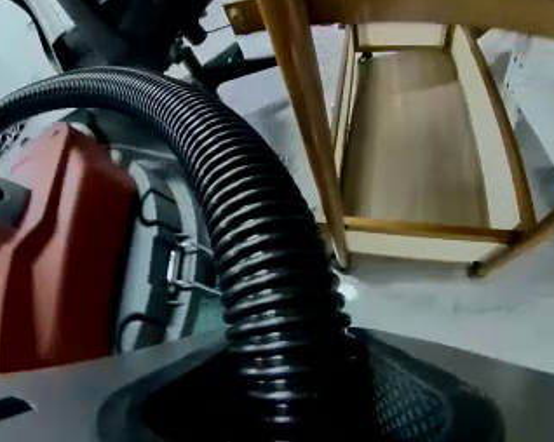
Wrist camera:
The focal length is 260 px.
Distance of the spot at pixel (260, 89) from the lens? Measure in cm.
About 86.3 centimetres
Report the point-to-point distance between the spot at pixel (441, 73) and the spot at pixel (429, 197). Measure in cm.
About 39.4 centimetres
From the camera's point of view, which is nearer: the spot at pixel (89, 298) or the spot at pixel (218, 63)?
The spot at pixel (89, 298)
